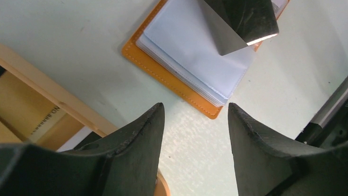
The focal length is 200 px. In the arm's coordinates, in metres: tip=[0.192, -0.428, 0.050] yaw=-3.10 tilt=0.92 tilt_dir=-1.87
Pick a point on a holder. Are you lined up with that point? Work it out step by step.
Holder: pixel (203, 104)
Spot straight below the gripper: (179, 101)
Offset right in the image ≈ 0.020 m
Offset up in the image ≈ -0.002 m
Image right, in the arm's axes = (cos(yaw), sin(yaw)) = (cos(-3.10), sin(-3.10)) = (-0.999, -0.042)
Image up, in the arm's axes = (-sin(yaw), cos(yaw)) = (0.042, -0.999)
Move = offset right × image right + offset up × image up = 0.020 × (-0.999, -0.042) + (-0.002) × (0.042, -0.999) = (-0.020, 0.001) m
Goal = tip + move = (0.192, -0.428) + (-0.020, 0.001) = (0.172, -0.427) m
Distance to move = √((-0.020)² + 0.001²) = 0.02002 m
Lined up (within 0.02 m)? 0.02002 ≥ 0.02, so no
